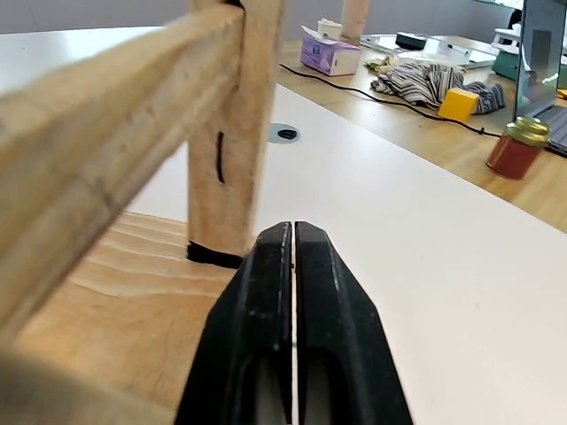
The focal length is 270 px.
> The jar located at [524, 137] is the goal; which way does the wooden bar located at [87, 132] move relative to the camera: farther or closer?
Farther
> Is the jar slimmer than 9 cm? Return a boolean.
True
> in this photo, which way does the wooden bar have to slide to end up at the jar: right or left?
Right
